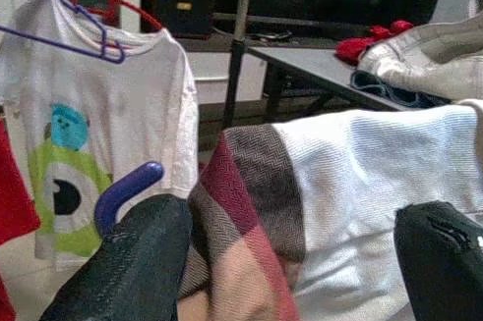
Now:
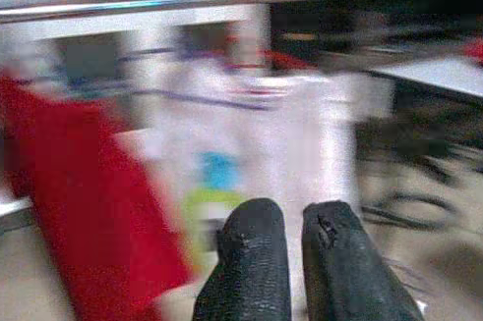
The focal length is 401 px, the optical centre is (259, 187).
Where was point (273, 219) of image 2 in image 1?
on the gripper
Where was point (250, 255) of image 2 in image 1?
on the gripper
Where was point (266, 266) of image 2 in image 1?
on the gripper
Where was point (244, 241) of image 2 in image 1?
on the gripper
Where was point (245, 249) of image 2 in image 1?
on the gripper
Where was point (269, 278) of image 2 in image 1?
on the gripper
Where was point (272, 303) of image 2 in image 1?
on the gripper
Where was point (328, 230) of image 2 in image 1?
on the gripper
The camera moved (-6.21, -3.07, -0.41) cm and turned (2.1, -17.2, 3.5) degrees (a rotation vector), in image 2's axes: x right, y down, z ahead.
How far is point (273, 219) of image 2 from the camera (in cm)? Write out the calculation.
In image 1: it moves with the camera, so can't triangulate
Depth by eye ≈ 7.8 cm
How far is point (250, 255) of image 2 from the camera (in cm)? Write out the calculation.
In image 1: it moves with the camera, so can't triangulate
Depth by eye ≈ 6.7 cm
